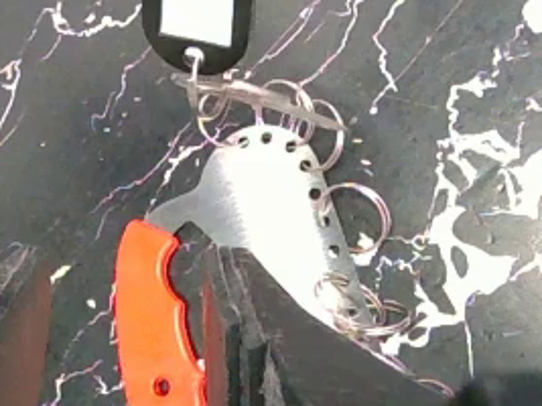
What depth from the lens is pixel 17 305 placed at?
11.3 centimetres

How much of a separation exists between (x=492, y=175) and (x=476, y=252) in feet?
0.079

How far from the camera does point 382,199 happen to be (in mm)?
262

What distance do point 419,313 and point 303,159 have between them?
0.203 ft

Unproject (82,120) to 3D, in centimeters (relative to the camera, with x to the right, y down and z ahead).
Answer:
(-7.4, -3.2, 30.5)

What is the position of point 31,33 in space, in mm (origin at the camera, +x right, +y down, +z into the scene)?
(-100, -71, 321)

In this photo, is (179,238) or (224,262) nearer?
(224,262)

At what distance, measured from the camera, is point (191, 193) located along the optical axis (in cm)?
28.2

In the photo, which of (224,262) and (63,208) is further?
(63,208)

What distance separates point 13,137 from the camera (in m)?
0.314

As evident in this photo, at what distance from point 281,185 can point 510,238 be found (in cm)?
7.3

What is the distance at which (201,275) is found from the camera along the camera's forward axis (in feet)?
0.911

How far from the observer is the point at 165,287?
0.910ft

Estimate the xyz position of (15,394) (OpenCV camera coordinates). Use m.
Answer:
(-0.037, 0.028, 0.113)

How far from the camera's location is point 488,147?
25.5 centimetres

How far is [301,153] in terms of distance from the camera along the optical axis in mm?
272

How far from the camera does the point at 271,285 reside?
0.392ft

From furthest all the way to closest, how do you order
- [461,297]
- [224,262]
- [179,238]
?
1. [179,238]
2. [461,297]
3. [224,262]

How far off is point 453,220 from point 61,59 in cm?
16.4

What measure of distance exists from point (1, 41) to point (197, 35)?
0.208 m

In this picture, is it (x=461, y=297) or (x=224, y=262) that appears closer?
(x=224, y=262)

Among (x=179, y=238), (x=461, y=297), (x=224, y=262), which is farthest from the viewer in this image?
(x=179, y=238)

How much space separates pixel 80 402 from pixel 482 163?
6.31 inches
